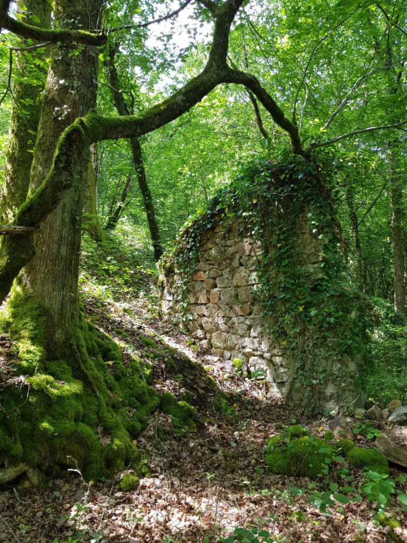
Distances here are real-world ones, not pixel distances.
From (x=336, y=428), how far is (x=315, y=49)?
5543 millimetres

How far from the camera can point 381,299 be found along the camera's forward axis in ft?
31.2

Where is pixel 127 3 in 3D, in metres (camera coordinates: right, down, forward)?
(-0.92, -3.23, 3.56)

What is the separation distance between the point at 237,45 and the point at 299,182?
7.14 m

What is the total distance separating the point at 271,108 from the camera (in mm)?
4145

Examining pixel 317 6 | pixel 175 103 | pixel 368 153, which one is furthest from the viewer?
pixel 368 153

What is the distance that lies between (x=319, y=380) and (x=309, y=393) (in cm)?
28

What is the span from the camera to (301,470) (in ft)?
10.5

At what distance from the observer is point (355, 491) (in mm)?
2795

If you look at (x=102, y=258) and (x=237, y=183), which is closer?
(x=237, y=183)

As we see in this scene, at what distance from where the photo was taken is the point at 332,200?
4816 mm

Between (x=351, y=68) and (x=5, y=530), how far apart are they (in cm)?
1149

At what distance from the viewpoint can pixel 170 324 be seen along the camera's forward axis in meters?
6.54

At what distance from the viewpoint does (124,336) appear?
4.50 meters

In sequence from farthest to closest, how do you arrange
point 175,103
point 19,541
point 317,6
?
1. point 317,6
2. point 175,103
3. point 19,541

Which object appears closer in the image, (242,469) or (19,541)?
(19,541)

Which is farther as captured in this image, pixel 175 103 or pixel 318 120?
pixel 318 120

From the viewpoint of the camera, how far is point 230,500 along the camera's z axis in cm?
269

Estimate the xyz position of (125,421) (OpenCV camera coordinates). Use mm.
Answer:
(-850, 1634, 3205)

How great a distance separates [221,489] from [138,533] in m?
0.95

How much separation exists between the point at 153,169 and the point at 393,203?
29.6 ft

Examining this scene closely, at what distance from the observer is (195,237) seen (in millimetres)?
6379

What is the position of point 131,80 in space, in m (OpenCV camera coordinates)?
(-2.05, -5.43, 8.40)
